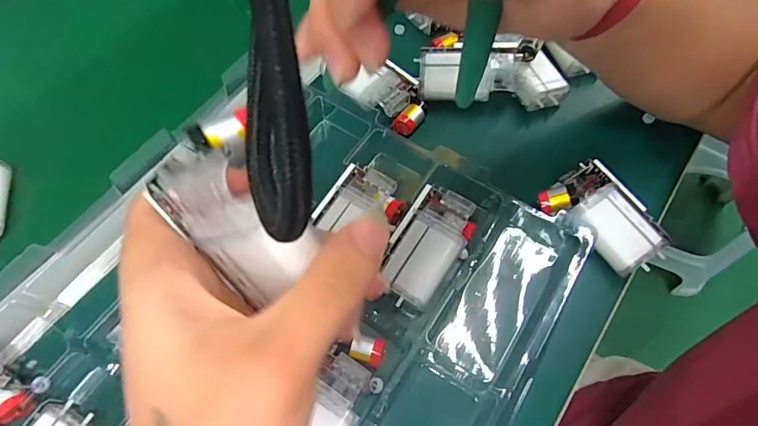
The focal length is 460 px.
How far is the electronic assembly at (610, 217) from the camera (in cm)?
31.5
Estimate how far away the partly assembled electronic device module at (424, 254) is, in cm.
30.5
